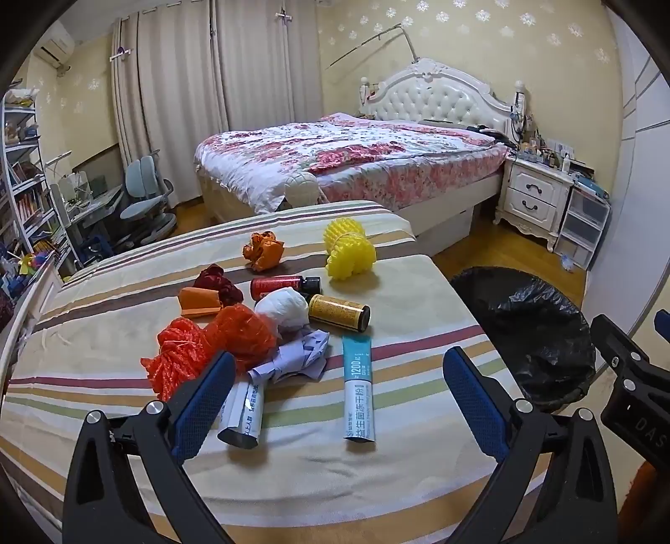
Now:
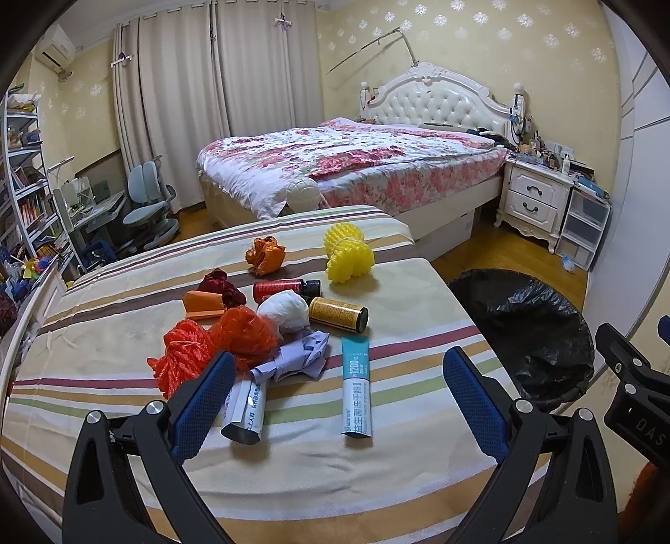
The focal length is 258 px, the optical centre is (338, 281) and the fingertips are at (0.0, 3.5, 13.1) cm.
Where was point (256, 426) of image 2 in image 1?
[254, 430]
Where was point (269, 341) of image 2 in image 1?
[268, 341]
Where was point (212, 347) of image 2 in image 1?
[208, 347]
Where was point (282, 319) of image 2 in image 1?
[281, 318]
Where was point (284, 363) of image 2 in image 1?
[283, 364]
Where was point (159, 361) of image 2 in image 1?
[153, 361]
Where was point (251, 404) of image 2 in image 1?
[248, 407]
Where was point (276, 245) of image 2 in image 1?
[274, 240]
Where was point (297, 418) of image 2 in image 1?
[296, 421]
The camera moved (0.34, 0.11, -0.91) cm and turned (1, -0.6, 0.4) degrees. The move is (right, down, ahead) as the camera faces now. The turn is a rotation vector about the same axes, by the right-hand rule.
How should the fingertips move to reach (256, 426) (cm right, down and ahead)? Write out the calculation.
Match in image 1: (254, 430)
Lens distortion: too large to triangulate
Depth: about 14.3 cm
Right of the camera: about -5.4 cm
Down from the camera: about 9.5 cm
From the fingertips = (right, down, depth) - fingertips = (-5.4, 9.5, 14.3) - (0.0, 3.5, 13.1) = (-5.4, 6.0, 1.2) cm
Between the fingers? no
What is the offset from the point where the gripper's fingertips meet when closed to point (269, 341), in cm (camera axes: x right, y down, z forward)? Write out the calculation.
Match in image 1: (268, 341)
Lens distortion: small
Corrected for the turn = (268, 341) rotated by (-1, 0.6, -0.4) degrees = (271, 346)
Disparity in y = 346 - 341 = 5 px, too small to triangulate
Depth: about 18.0 cm
Right of the camera: about -5.0 cm
Down from the camera: about 4.4 cm
From the fingertips = (right, down, depth) - fingertips = (-5.0, 4.4, 18.0) - (0.0, 3.5, 13.1) = (-5.0, 0.9, 4.9) cm
Between the fingers? no
